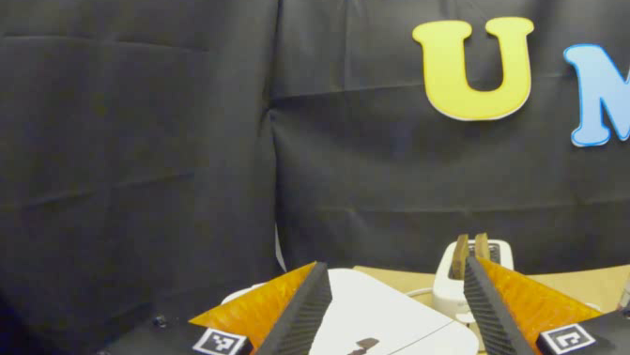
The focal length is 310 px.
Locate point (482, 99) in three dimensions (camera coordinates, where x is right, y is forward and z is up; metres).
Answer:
(0.432, 0.668, 0.229)

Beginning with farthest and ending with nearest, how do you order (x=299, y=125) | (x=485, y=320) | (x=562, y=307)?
(x=299, y=125)
(x=485, y=320)
(x=562, y=307)

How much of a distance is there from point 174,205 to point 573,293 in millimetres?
1086

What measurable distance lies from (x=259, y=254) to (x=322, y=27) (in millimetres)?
946

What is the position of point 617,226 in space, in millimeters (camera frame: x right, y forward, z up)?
(801, 502, -208)

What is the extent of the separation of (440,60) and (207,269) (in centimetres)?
101.9

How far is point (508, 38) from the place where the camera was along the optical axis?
0.589m

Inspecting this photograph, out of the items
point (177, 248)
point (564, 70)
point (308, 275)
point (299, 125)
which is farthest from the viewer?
point (299, 125)

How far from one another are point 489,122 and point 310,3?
0.813m

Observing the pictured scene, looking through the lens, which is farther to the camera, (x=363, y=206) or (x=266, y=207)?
(x=266, y=207)

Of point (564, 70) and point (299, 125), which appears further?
point (299, 125)

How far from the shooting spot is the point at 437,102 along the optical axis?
73.8cm

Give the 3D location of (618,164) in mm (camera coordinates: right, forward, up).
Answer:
(775, 482, -1)

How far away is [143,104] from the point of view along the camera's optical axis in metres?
0.723

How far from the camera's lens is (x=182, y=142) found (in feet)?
2.747

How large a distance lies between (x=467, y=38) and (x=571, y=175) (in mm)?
527

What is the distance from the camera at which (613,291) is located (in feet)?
1.263

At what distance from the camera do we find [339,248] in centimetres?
100.8

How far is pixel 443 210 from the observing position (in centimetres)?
79.6

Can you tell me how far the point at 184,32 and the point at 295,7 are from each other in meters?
0.468

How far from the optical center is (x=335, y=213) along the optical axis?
98.7 centimetres

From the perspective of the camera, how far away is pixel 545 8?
508 millimetres

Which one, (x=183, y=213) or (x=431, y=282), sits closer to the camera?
(x=431, y=282)
